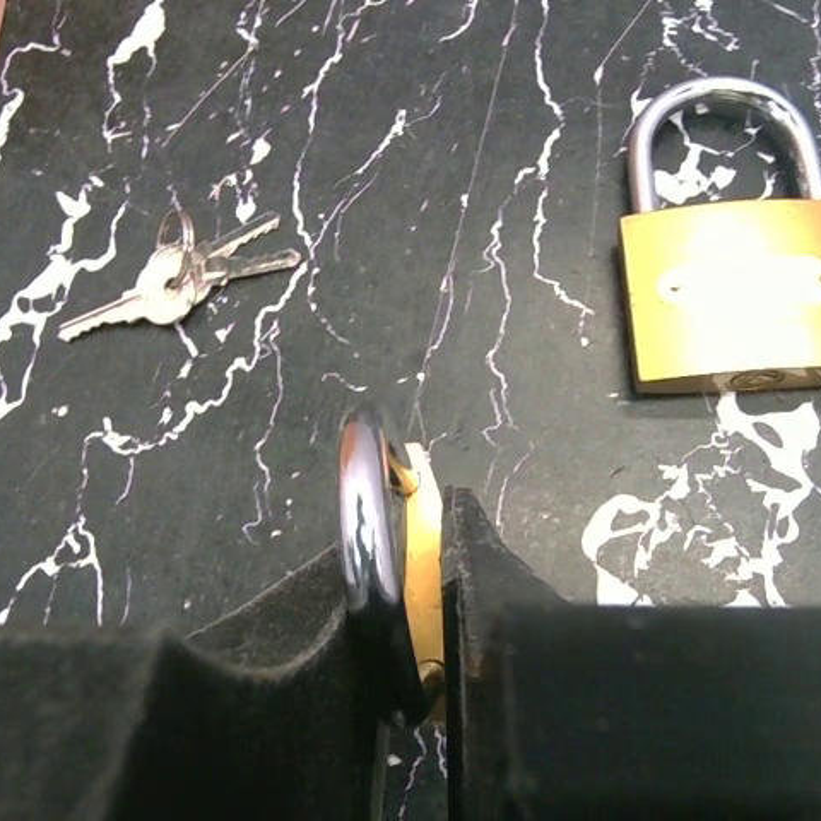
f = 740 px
**Question:** To slip past the brass padlock at pixel (x=753, y=298) without contact, should the gripper travel along the left or right part of the frame?
**Answer:** Left.

**Question:** Which direction, right or left as seen by the camera, moves the brass padlock at pixel (x=753, y=298) horizontally farther from the key at pixel (x=158, y=300)?
**Answer:** Right.

